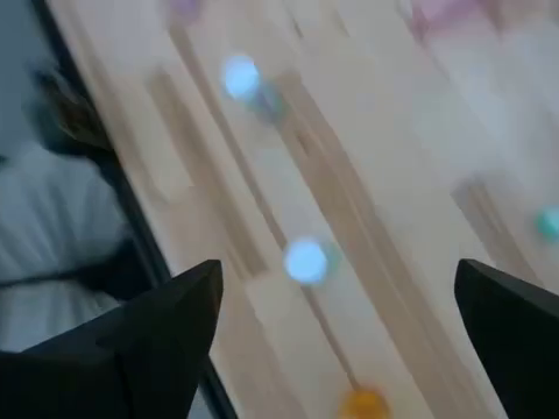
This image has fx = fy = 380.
[request] Next: the spot at <136, 286> or the spot at <282, 272>, which is closer to the camera?
[reply] spot at <282, 272>
[request] Tell me the distance between the camera and the spot at <408, 199>. (Unit: cm) Number only.
[reply] 27.6
[request] Guess how far the spot at <182, 182> is from the lens. (Unit: cm) Number only.
[reply] 34.2
[request] Give an estimate of the distance between the spot at <87, 132> and the spot at <182, 182>. (Unit: cm) Number only.
[reply] 9.2
